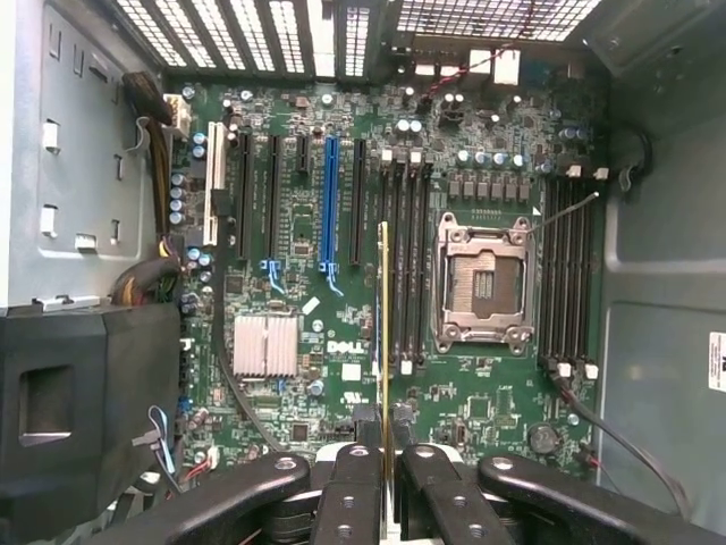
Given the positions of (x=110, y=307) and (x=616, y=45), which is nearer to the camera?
(x=110, y=307)

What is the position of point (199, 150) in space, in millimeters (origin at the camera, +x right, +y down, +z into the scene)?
(-116, -91, 318)

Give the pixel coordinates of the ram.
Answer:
[385, 341]

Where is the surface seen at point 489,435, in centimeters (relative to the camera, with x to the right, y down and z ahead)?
(9.7, 11.9, 33.7)

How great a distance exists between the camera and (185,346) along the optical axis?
1.053 feet

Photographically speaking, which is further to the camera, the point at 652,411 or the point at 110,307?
the point at 652,411

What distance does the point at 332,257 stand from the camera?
32.6 centimetres

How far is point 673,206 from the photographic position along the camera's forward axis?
0.911ft

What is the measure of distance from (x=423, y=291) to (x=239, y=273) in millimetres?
136

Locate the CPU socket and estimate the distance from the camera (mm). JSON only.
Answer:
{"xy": [486, 283], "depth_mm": 333}

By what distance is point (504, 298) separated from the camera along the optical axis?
1.095 feet

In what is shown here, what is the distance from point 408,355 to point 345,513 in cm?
25.2

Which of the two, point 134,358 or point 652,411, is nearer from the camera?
point 134,358

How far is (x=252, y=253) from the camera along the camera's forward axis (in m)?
0.328

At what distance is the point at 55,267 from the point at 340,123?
209 millimetres

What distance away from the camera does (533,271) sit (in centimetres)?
33.7

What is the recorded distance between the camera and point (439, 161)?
13.13 inches

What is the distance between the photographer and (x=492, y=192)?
0.330 meters

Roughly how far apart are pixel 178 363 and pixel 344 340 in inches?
4.71
